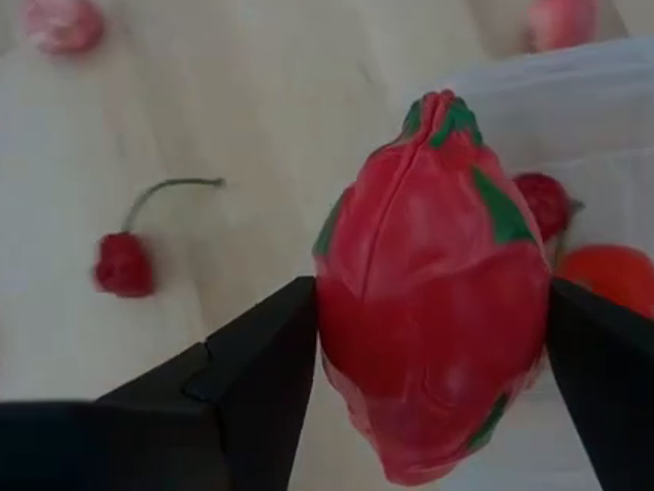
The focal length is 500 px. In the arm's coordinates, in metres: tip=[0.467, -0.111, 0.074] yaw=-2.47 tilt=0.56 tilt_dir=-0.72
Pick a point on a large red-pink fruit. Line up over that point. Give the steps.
Large red-pink fruit: at (431, 352)
Spot straight below the gripper: (430, 304)
Error right in the picture ≈ 0.000 m
Error up in the picture ≈ -0.008 m
Picture right, in the arm's axes = (cos(yaw), sin(yaw)) = (cos(-2.47), sin(-2.47)) = (-0.783, -0.622)
Picture up, in the arm's axes = (-sin(yaw), cos(yaw)) = (0.622, -0.783)
Move = error right * picture right + error up * picture up = 0.000 * (-0.783, -0.622) + (-0.008) * (0.622, -0.783) = (-0.005, 0.006) m
Goal = tip + move = (0.467, -0.111) + (-0.005, 0.006) = (0.462, -0.105) m
Length of the move = sqrt((-0.005)^2 + 0.006^2) = 0.008 m
Lined up before the move (within 0.02 m)? 0.008 < 0.02, so yes
